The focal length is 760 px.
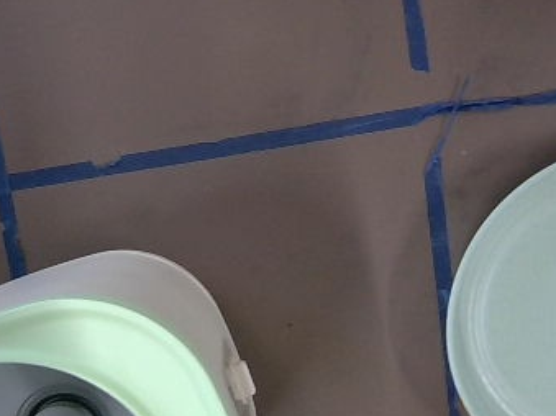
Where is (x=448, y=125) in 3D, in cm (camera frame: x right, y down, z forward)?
(9.5, -4.6, 43.2)

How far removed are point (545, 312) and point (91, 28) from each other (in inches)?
11.88

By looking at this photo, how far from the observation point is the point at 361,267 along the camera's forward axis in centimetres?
44.1

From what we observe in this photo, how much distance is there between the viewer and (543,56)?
429mm

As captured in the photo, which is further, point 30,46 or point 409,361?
point 409,361

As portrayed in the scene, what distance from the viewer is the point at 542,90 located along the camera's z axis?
0.431 metres

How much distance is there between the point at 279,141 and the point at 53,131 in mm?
129

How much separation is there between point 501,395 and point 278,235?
15.8cm

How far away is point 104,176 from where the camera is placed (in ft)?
1.414

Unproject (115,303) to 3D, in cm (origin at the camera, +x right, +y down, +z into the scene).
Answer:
(-6.2, 3.7, 28.5)

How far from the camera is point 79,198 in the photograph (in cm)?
43.2

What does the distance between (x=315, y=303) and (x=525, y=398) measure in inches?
5.23

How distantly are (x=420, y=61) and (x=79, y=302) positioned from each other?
242 millimetres

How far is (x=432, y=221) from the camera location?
1.441 feet

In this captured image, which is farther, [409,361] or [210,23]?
[409,361]

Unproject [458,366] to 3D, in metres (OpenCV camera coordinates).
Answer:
(0.101, 0.089, 0.427)

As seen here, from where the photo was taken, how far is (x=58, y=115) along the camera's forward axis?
426 millimetres

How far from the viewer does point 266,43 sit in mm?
424

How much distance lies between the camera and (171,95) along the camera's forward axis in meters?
0.426

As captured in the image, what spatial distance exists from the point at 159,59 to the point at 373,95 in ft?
0.396
